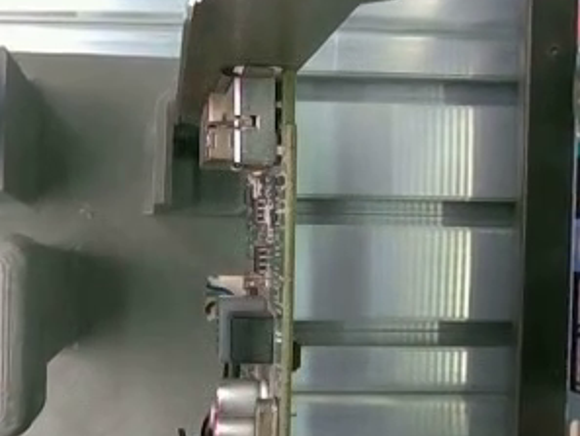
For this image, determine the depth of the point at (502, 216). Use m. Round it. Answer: Close to 0.27 metres.
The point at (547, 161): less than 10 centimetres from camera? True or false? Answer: false
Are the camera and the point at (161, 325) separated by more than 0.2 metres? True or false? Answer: true
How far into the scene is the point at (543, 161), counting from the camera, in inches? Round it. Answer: 10 inches or so.
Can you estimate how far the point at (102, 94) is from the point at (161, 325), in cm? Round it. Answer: About 7 centimetres.
